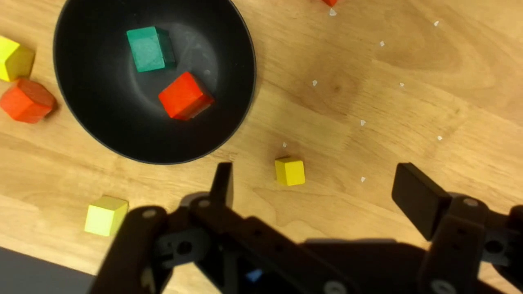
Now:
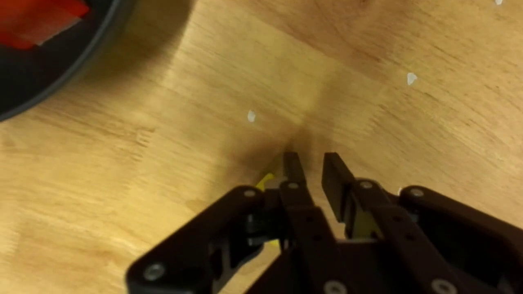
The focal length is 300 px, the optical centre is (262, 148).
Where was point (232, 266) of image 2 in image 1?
on the gripper
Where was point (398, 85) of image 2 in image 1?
[356, 126]
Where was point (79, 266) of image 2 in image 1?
hidden
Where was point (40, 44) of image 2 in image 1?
[193, 117]
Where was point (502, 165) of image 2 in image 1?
[416, 163]
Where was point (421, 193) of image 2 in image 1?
on the gripper
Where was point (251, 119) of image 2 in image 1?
[284, 146]
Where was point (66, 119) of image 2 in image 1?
hidden
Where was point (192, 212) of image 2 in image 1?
[255, 194]
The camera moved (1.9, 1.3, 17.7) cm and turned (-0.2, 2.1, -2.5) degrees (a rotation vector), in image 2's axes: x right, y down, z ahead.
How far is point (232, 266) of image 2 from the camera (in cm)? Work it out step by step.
Same point in image 1: it moves with the camera, so can't triangulate
Depth ≈ 10.9 cm
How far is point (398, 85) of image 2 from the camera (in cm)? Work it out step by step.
Same point in image 1: (356, 126)
Lens distortion: small
Without the rotation = (356, 126) rotated by (0.2, -2.1, 2.5) degrees = (345, 129)
Disparity in x = 345 − 398 = -53 px
Pixels from centre = 345 − 262 = 83 px
Depth = (focal length × move right − pixels from centre × move ahead) / disparity = (300 × 1.9 − 83 × 17.7) / (-53) = (570 − 1469.1) / (-53) = -899.1 / (-53) = 17.0 cm
